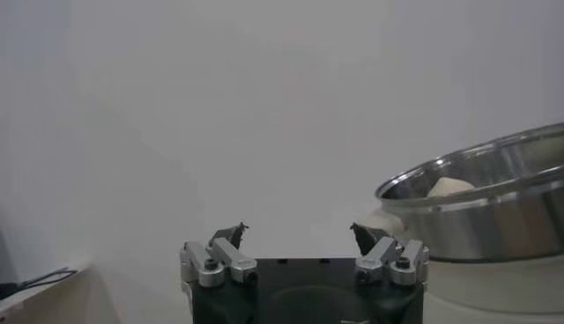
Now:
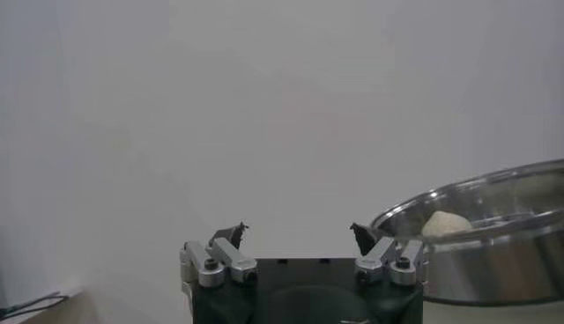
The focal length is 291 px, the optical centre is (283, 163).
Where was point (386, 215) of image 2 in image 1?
[391, 182]
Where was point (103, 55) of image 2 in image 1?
[97, 28]
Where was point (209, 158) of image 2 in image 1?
[210, 133]
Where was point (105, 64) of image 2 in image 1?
[100, 38]
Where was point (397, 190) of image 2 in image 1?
[401, 162]
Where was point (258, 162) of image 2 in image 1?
[260, 136]
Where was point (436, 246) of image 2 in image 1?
[442, 206]
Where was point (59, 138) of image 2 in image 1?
[58, 115]
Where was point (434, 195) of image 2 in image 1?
[439, 162]
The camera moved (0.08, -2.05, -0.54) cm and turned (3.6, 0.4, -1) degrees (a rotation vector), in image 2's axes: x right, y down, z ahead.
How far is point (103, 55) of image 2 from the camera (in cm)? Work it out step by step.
Match in image 1: (97, 28)
Lens distortion: small
Corrected for the turn = (97, 28) rotated by (-3.6, -0.4, 1) degrees = (101, 46)
Parallax in y = 46 − 55 = -9 px, too small to triangulate
Estimated depth ≈ 69.3 cm
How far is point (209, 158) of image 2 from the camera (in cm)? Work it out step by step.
Match in image 1: (210, 133)
Lens distortion: small
Corrected for the turn = (210, 133) rotated by (-3.6, -0.4, 1) degrees = (209, 150)
Parallax in y = 150 − 158 = -8 px, too small to triangulate
Estimated depth ≈ 70.7 cm
